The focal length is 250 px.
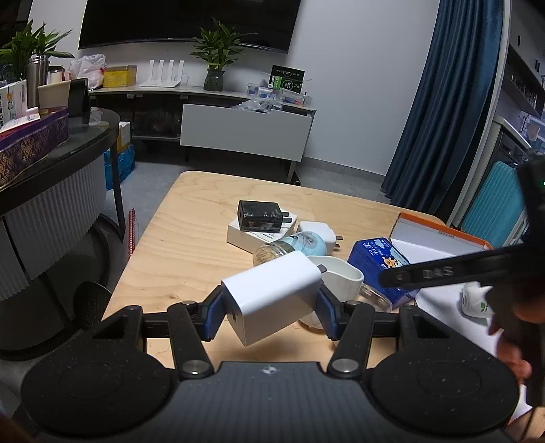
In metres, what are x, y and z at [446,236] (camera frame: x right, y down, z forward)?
(0.284, 0.003, 0.340)

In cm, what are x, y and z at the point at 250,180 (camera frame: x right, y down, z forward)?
(-3.5, -9.3, 43.0)

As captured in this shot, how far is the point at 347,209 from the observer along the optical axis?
0.414 meters

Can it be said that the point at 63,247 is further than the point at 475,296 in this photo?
Yes

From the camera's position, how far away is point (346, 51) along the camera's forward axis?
1.158 meters

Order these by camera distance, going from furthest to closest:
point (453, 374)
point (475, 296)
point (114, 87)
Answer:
point (114, 87)
point (475, 296)
point (453, 374)

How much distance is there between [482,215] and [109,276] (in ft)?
5.801

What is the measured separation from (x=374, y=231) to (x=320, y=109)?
4.222ft

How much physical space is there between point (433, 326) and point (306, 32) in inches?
61.86

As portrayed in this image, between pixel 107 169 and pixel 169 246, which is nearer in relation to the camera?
pixel 169 246

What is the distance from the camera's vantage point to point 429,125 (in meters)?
1.106

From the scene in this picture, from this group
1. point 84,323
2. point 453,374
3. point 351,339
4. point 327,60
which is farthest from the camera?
point 327,60

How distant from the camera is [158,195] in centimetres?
101.9

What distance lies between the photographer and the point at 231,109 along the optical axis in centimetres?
99.5

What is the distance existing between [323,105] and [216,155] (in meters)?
0.722

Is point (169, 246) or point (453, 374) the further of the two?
point (169, 246)

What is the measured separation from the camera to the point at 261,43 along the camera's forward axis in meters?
1.096

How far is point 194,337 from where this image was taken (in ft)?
0.243

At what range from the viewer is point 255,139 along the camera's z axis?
3.534 feet

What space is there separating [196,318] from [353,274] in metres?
0.127

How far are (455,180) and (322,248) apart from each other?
3.938 feet

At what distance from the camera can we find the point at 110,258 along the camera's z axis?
665 millimetres

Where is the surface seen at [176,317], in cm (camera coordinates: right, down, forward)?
(-3.5, 3.1, 8.7)
